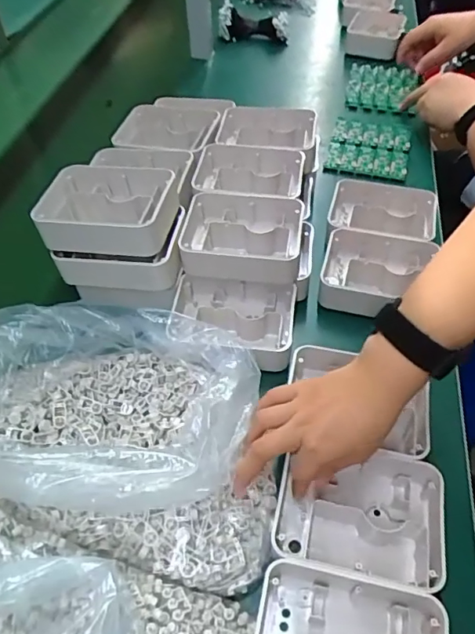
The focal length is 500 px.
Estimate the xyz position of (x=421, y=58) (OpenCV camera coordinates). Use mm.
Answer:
(318, -447, 867)

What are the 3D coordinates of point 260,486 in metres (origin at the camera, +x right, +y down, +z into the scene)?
(0.019, 0.142, 0.420)

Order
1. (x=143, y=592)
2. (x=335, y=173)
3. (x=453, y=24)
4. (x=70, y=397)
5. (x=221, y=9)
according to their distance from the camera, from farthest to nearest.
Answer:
(x=221, y=9), (x=453, y=24), (x=335, y=173), (x=70, y=397), (x=143, y=592)

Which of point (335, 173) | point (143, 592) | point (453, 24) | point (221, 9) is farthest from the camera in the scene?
point (221, 9)

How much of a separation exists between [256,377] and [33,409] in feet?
0.680

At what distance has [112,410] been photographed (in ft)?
1.563

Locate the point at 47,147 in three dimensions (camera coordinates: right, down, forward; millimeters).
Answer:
(-294, -262, 775)

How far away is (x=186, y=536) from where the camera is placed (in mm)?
375

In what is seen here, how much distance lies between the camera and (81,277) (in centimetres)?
52.0

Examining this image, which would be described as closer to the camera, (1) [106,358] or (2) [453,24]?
(1) [106,358]

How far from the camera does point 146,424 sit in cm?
46.2

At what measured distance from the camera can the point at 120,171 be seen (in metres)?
0.526

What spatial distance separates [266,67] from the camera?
3.376ft

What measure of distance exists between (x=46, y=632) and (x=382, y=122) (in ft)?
2.566

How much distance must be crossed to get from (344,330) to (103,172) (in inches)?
12.28

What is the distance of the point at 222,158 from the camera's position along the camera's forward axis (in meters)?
0.623

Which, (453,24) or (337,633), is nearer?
(337,633)

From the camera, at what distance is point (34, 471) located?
363 millimetres

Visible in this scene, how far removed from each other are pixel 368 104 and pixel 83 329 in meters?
0.620

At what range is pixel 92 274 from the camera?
51.6 cm

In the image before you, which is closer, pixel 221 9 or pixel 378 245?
pixel 378 245

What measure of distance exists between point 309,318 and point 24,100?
912 millimetres

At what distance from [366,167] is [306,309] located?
0.279 metres
